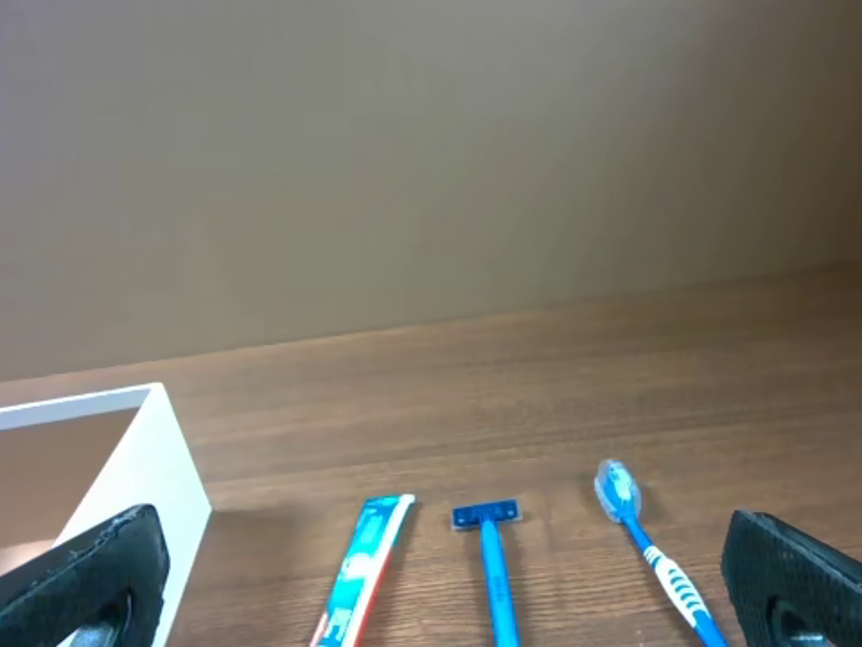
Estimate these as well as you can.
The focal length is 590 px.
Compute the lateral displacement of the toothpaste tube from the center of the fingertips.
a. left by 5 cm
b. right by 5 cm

a. left by 5 cm

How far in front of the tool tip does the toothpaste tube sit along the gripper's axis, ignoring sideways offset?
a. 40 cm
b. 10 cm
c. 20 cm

c. 20 cm

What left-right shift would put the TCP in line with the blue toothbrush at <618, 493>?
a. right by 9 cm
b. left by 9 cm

a. right by 9 cm

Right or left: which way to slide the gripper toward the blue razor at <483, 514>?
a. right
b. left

a. right

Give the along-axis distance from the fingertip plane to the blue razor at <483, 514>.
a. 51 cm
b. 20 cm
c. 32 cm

b. 20 cm

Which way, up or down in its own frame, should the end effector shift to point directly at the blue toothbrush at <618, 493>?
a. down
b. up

a. down

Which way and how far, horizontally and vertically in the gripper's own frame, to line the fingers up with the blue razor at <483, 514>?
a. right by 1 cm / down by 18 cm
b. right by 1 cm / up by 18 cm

a. right by 1 cm / down by 18 cm

